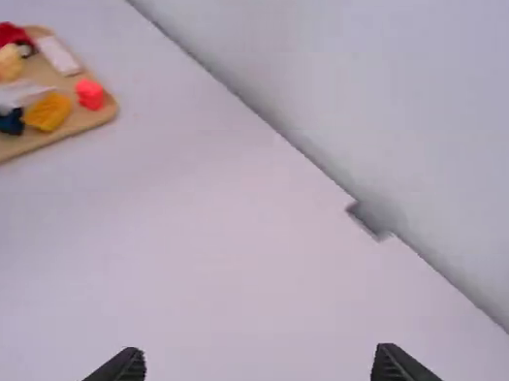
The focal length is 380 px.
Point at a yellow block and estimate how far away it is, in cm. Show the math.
Location: (46, 115)
Edge pixels: (32, 125), (69, 98)
Apparent size = √((69 − 32)² + (125 − 98)²) = 46 px
Physical size ≈ 6.5 cm
Distance = focal length × physical size / apparent size = 380 × 6.5 / 46 = 53.7 cm
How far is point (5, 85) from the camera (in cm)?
50.6
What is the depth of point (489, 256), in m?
0.462
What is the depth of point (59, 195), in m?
0.474
